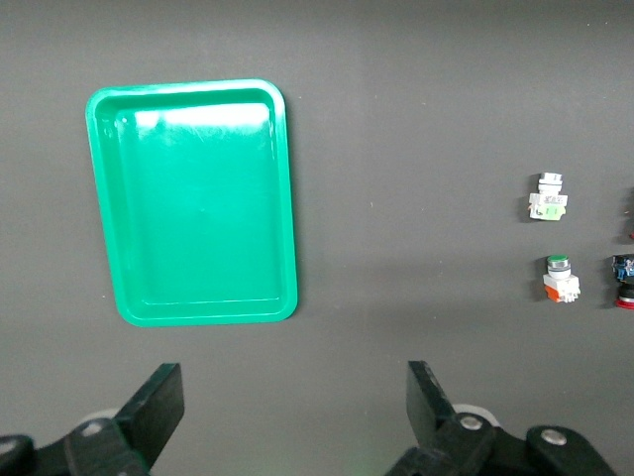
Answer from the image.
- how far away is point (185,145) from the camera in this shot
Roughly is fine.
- around 53 centimeters
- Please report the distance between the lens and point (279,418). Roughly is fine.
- around 62 centimeters
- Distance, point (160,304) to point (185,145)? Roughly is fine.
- around 24 centimeters
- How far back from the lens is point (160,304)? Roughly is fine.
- around 58 centimeters
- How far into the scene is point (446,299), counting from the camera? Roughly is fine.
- around 57 centimeters
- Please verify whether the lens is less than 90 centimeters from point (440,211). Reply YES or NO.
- YES
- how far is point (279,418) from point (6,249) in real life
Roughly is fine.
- around 49 centimeters
